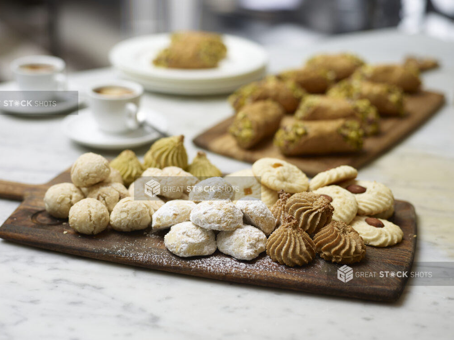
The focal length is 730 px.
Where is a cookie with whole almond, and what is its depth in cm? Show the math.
Position in the image: (370, 196)
Endpoints: (342, 183), (392, 206)
Size in pixels = √((392 − 342)² + (206 − 183)²) = 55 px
True size ≈ 5.2 cm
Depth = focal length × true size ÷ size in pixels = 730 × 5.2 ÷ 55 = 69.0 cm
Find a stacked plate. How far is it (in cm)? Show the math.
Position in the image: (189, 80)
Endpoints: (112, 64), (265, 69)
Size in pixels = √((265 − 112)² + (69 − 64)²) = 153 px
True size ≈ 21.5 cm
Depth = focal length × true size ÷ size in pixels = 730 × 21.5 ÷ 153 = 102.6 cm
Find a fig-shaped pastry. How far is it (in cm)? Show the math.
Position in the image: (290, 244)
Endpoints: (274, 230), (310, 261)
Size in pixels = √((310 − 274)² + (261 − 230)²) = 48 px
True size ≈ 4.1 cm
Depth = focal length × true size ÷ size in pixels = 730 × 4.1 ÷ 48 = 62.4 cm
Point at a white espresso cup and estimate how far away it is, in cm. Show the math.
Position in the image: (40, 74)
Endpoints: (10, 67), (65, 80)
Size in pixels = √((65 − 10)² + (80 − 67)²) = 57 px
True size ≈ 7.2 cm
Depth = focal length × true size ÷ size in pixels = 730 × 7.2 ÷ 57 = 92.2 cm
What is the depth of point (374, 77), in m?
0.98
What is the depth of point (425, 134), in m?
0.93
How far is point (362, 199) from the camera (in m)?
0.68
